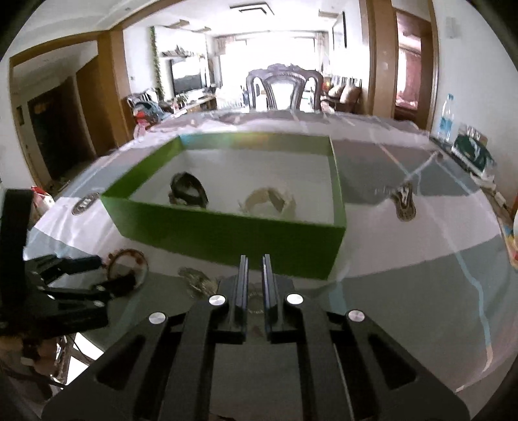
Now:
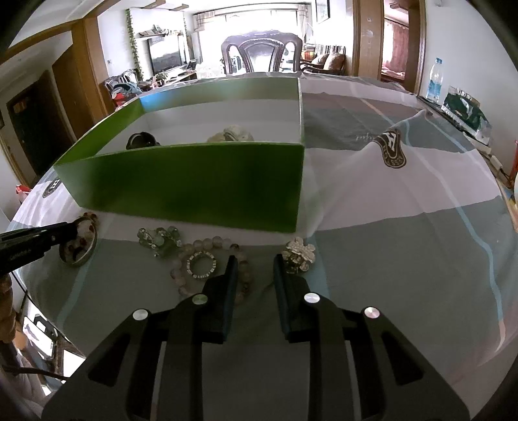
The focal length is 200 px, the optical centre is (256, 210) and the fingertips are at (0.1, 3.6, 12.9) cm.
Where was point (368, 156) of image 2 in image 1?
[384, 211]
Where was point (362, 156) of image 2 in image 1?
[379, 211]
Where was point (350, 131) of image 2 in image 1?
[369, 184]
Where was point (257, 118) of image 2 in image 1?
[291, 169]
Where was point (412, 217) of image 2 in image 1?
[416, 264]
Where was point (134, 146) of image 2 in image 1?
[178, 186]
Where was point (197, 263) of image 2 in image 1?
[249, 302]
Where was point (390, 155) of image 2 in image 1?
[403, 208]
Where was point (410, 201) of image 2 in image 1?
[415, 250]
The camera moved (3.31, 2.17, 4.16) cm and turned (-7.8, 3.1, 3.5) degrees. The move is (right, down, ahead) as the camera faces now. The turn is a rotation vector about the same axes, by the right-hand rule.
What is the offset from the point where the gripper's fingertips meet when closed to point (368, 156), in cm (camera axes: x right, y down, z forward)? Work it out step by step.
Match in image 1: (384, 211)
Lens distortion: too large to triangulate
Estimated depth ≈ 20.0 cm
Right of the camera ≈ 13.1 cm
Down from the camera ≈ -6.3 cm
Offset = (right, down, depth) - fingertips = (13.1, -6.3, 20.0) - (0.1, 3.6, 12.9) = (13.0, -9.9, 7.1) cm
Would the fingertips close on that exact spot? no
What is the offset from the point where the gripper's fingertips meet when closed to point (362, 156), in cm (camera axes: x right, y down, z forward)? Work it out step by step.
Match in image 1: (379, 211)
Lens distortion: too large to triangulate
Estimated depth ≈ 20.5 cm
Right of the camera ≈ 12.5 cm
Down from the camera ≈ -6.4 cm
Offset = (right, down, depth) - fingertips = (12.5, -6.4, 20.5) - (0.1, 3.6, 12.9) = (12.4, -10.0, 7.6) cm
Would the fingertips close on that exact spot? no
